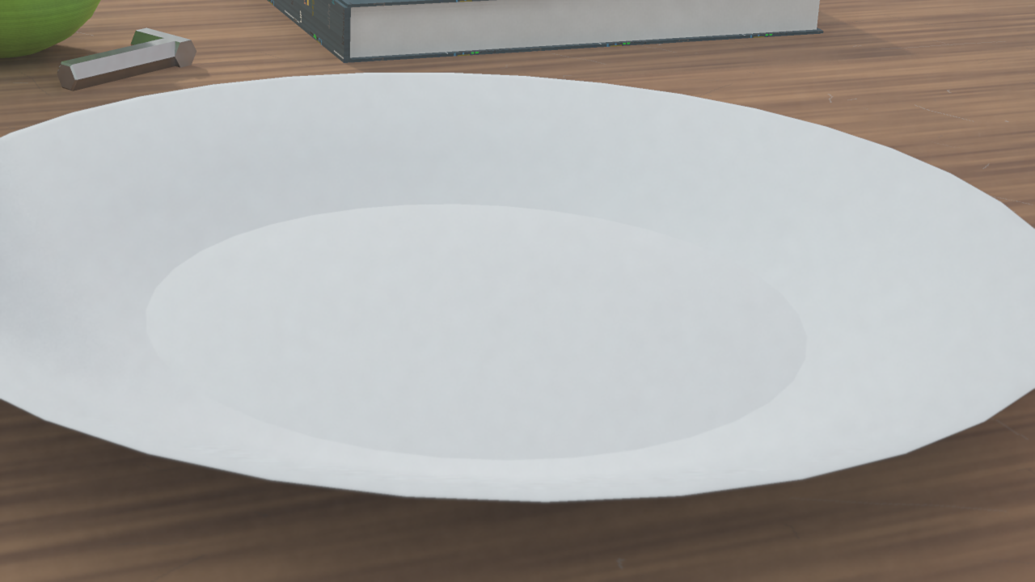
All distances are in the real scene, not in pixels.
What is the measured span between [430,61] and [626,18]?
2.75 inches

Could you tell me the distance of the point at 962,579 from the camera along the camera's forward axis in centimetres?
31.4

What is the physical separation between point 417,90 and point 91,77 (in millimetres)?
111

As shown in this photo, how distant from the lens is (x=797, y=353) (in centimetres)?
38.7

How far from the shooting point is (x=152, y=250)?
417mm

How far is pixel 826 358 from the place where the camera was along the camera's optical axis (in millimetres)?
382

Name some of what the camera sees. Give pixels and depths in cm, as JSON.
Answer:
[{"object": "hex key", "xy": [128, 60], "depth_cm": 56.0}]

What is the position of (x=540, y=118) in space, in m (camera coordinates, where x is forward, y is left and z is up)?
(0.487, -0.006, 0.043)

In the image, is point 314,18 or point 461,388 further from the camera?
point 314,18

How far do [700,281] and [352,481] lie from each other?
15.2 cm

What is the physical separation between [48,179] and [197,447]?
0.463 ft

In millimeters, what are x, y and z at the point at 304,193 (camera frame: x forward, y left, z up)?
(455, 50, 23)

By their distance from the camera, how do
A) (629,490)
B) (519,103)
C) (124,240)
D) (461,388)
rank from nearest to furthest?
(629,490) < (461,388) < (124,240) < (519,103)

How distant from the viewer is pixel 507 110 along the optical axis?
1.606ft

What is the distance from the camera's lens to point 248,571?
306mm

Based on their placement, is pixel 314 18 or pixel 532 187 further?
pixel 314 18

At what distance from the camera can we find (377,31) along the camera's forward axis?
59.3 centimetres

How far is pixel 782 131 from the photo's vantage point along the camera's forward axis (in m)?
0.472
